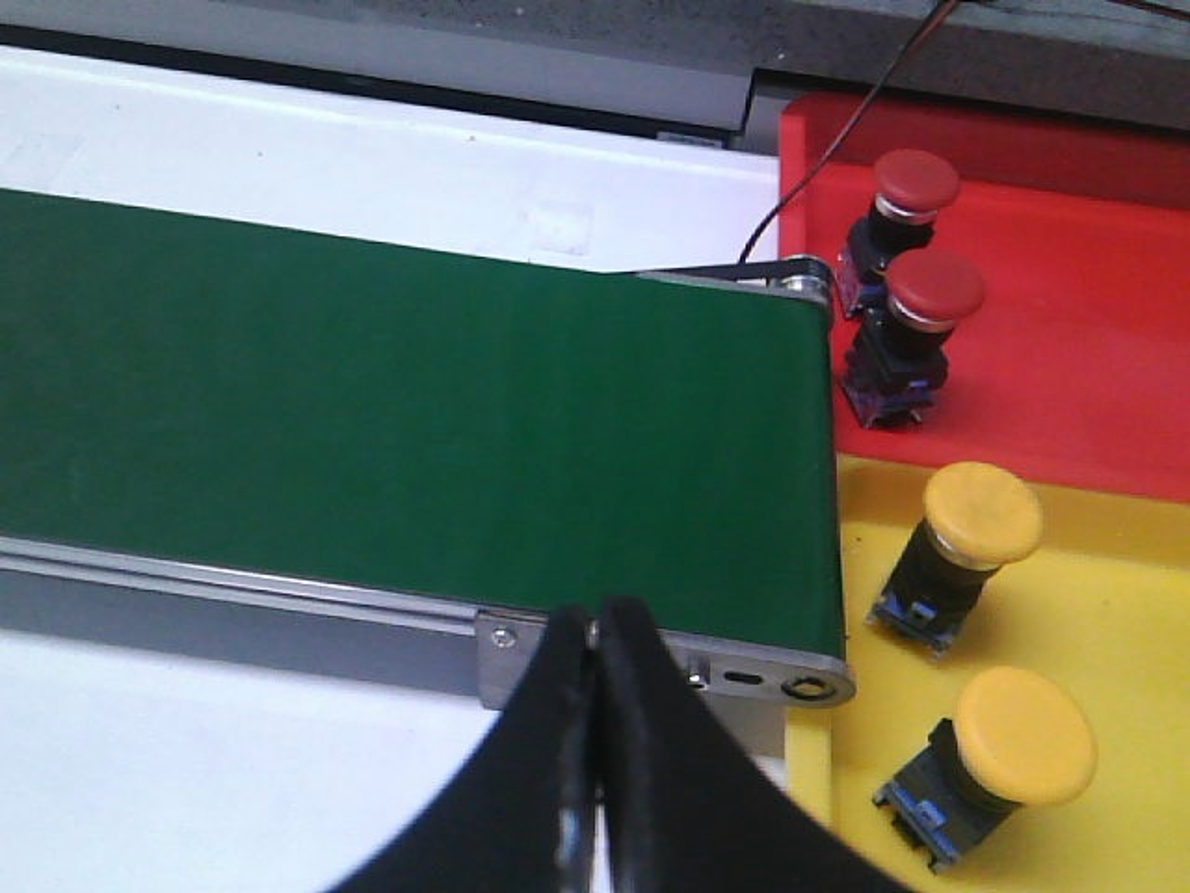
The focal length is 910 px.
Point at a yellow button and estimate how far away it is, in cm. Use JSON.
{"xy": [1027, 739], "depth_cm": 24.4}
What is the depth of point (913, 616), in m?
0.323
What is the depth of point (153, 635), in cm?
33.1
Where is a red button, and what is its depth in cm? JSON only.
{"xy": [919, 181], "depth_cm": 39.4}
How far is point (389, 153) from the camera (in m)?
0.513
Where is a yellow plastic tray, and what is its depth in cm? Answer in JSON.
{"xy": [1092, 613], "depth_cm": 35.5}
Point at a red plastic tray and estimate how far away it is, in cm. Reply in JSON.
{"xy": [1068, 389], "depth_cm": 42.8}
